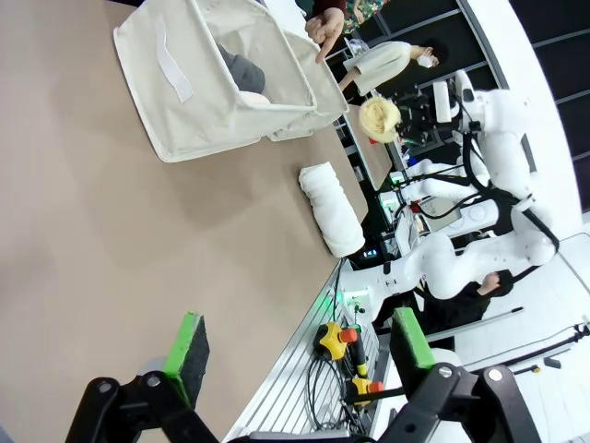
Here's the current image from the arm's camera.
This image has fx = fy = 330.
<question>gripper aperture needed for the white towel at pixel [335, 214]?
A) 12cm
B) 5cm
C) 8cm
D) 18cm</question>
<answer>C</answer>
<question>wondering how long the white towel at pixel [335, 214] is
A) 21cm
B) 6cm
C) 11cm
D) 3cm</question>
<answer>A</answer>
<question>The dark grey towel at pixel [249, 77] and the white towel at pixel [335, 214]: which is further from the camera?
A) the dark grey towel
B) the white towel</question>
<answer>B</answer>
